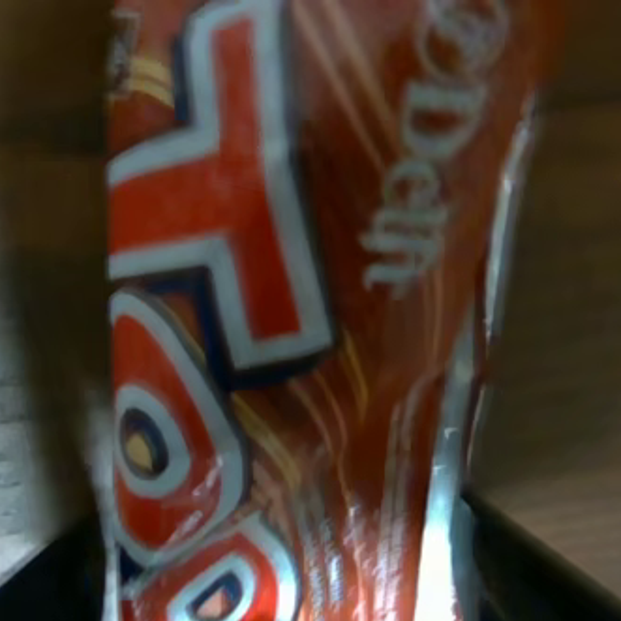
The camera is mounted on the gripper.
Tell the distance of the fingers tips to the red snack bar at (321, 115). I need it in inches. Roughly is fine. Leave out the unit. 3
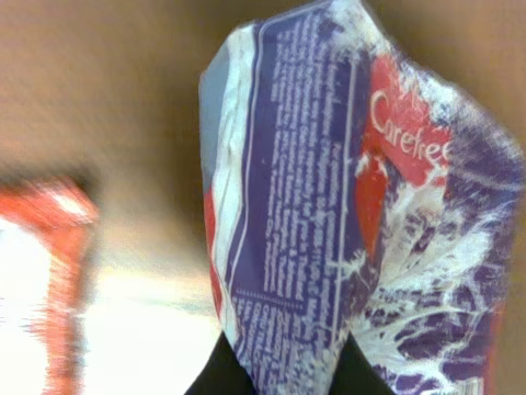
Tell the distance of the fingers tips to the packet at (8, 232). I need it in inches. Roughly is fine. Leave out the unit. 5
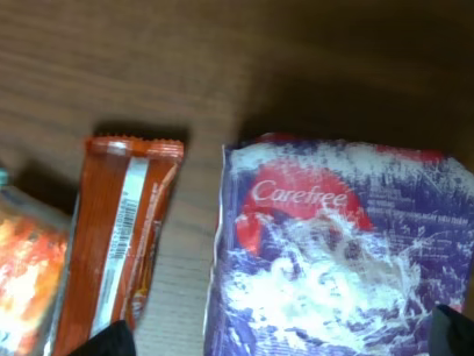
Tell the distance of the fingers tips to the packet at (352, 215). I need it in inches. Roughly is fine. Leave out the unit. 3
